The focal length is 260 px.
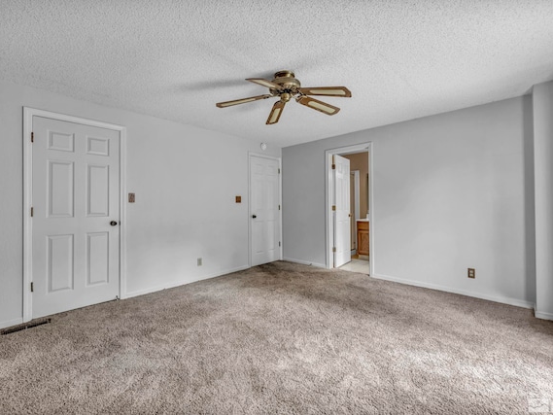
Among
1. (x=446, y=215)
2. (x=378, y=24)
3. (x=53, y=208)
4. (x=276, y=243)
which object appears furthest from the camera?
(x=276, y=243)

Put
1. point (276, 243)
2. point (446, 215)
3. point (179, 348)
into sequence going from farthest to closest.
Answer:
point (276, 243)
point (446, 215)
point (179, 348)

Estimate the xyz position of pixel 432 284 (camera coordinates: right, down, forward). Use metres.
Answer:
(2.16, 1.06, 3.58)

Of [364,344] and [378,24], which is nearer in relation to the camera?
[378,24]

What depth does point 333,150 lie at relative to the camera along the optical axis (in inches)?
184

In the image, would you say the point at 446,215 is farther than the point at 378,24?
Yes

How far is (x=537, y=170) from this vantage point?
2670mm

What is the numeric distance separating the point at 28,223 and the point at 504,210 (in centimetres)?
520

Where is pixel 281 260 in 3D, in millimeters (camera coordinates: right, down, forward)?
(103, 1100, 5340)

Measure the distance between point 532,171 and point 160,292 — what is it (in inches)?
185

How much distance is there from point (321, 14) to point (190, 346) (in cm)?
263

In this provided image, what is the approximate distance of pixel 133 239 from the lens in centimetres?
335

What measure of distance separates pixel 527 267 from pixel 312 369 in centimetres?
283

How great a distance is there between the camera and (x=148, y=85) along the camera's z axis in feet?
8.54

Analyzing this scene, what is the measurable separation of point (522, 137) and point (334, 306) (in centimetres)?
287

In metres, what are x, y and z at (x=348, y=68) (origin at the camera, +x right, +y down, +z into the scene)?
(0.65, -1.24, 2.33)

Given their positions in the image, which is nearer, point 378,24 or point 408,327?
point 378,24

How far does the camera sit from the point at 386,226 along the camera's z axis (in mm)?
4030

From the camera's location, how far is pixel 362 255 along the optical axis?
5952mm

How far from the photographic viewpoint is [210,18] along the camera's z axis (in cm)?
170

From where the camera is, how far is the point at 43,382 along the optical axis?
67.0 inches

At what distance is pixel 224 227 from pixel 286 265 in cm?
141

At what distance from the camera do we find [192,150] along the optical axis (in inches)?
156
